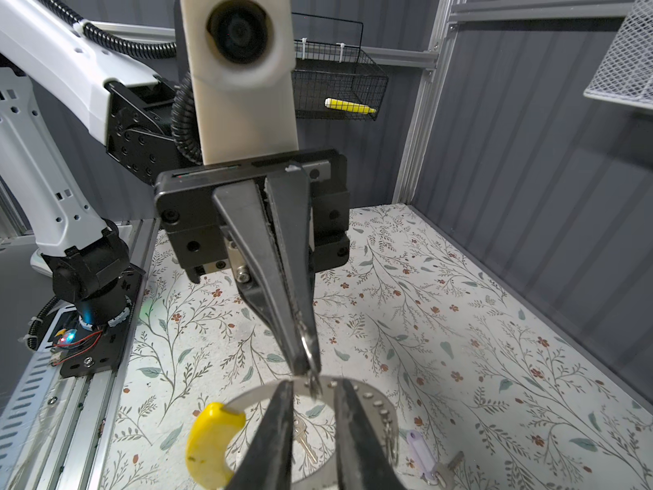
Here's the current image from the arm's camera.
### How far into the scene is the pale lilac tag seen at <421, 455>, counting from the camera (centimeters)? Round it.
34 cm.

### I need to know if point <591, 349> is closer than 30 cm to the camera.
Nope.

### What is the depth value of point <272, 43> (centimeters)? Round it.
10 cm.

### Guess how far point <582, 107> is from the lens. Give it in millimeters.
475 mm.

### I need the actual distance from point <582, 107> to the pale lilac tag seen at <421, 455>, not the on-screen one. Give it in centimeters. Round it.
57 cm.

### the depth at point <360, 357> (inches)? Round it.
17 in.

